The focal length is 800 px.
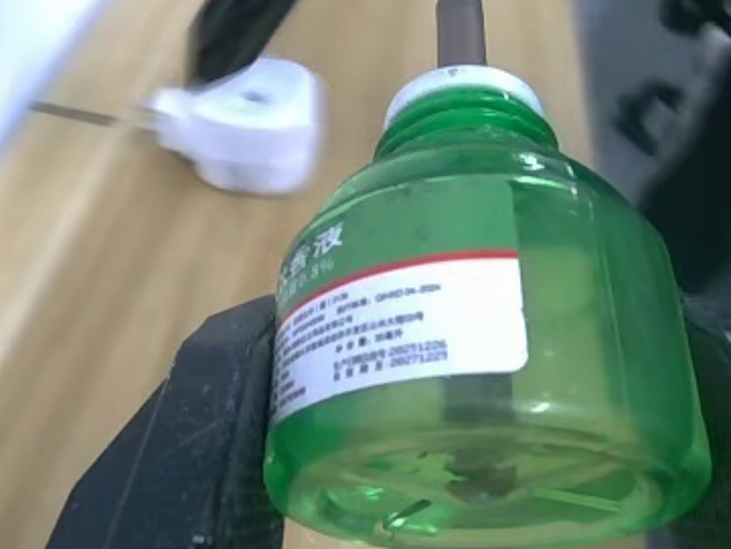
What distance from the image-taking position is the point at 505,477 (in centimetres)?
7.0

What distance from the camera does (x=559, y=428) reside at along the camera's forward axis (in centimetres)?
6.2

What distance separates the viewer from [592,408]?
6.3cm

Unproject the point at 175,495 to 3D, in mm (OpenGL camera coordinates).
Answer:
(-14, -17, -62)

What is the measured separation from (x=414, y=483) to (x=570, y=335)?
0.065ft

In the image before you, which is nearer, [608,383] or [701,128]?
[608,383]

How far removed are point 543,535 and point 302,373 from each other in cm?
3.4

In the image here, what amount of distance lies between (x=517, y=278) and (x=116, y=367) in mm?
274

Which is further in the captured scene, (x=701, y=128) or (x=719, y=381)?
(x=701, y=128)

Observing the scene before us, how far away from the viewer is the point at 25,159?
0.400 meters

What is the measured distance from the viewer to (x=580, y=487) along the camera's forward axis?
72 millimetres

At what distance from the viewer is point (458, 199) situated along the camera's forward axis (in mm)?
72

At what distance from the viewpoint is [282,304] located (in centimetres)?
8.0

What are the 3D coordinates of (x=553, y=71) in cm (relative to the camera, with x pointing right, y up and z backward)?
(11.0, 11.8, -45.6)

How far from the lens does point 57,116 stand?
42.3cm

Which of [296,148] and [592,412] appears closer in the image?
[592,412]

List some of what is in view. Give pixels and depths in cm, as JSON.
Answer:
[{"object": "green liquid bottle", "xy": [480, 357], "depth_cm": 6.3}]

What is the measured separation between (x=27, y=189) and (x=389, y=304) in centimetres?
36.0
